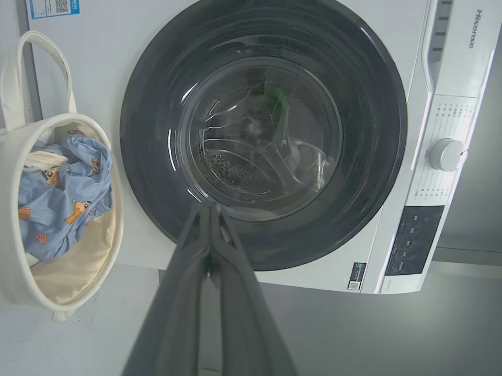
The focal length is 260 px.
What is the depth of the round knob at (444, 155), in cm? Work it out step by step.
True size ≈ 5.7 cm
Opposite edges: (438, 169), (453, 139)
Size in pixels = √((453 − 438)² + (169 − 139)²) = 34 px
Distance from the camera = focal length × true size / size in pixels = 260 × 5.7 / 34 = 43.6 cm
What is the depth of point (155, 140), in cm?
47.8
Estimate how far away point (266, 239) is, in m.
0.508
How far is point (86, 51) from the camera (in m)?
0.465
